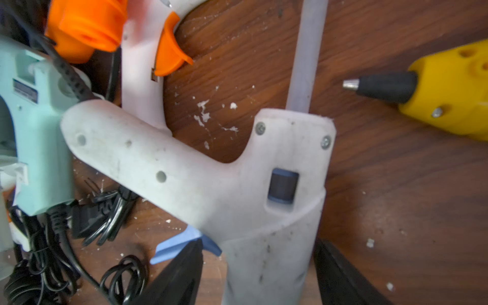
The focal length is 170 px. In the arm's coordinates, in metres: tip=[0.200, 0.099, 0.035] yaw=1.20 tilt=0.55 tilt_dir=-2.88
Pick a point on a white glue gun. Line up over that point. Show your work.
White glue gun: pixel (238, 190)
Spot straight below the gripper: (261, 252)
Error right in the picture ≈ -0.008 m
Error up in the picture ≈ 0.034 m
Picture right, in the arm's axes = (cos(yaw), sin(yaw)) = (cos(1.20), sin(1.20)) = (0.362, 0.932)
Picture up, in the arm's axes = (-sin(yaw), cos(yaw)) = (-0.932, 0.362)
Move = error right * picture right + error up * picture up = -0.008 * (0.362, 0.932) + 0.034 * (-0.932, 0.362) = (-0.035, 0.005) m
Target = tip + move = (0.200, 0.099) + (-0.035, 0.005) = (0.165, 0.104) m
Distance to move = sqrt((-0.035)^2 + 0.005^2) = 0.035 m
Lined up already (within 0.02 m)? 0.035 >= 0.02, so no
